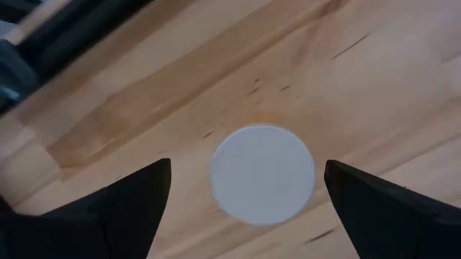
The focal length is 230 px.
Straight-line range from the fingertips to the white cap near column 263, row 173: 12 mm.
